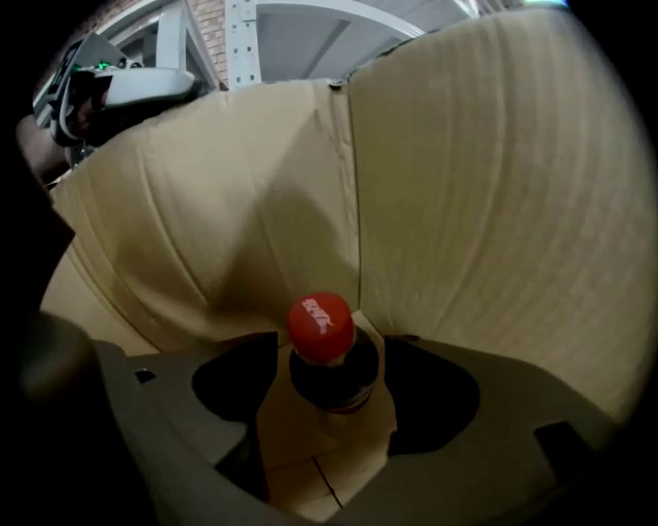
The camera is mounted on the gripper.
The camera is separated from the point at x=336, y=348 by 81 millimetres.
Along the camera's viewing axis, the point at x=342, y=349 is 80 millimetres out.
